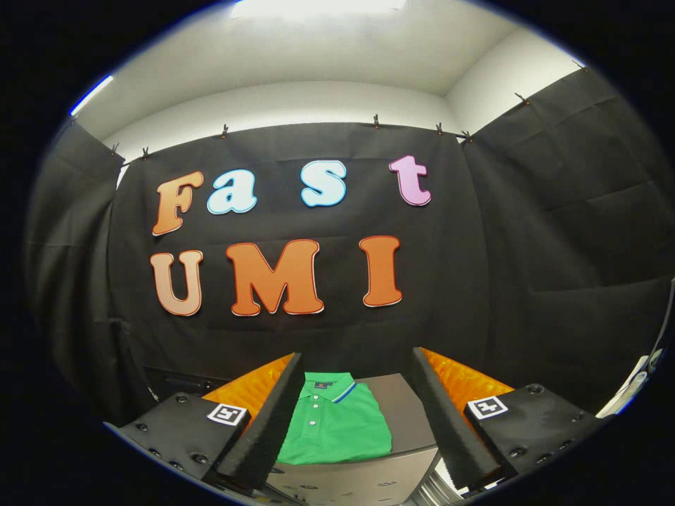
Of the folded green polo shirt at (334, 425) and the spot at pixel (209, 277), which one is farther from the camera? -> The spot at pixel (209, 277)
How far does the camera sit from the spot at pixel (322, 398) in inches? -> 15.4 inches
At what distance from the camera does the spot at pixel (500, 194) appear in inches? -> 34.2 inches
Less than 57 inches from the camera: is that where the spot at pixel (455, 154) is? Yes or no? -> Yes
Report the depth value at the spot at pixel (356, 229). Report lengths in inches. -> 35.9 inches
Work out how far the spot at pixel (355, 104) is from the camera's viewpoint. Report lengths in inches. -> 47.1 inches
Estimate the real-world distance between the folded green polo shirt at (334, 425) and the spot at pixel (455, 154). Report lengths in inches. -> 55.6 inches
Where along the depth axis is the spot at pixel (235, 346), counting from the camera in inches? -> 31.5 inches
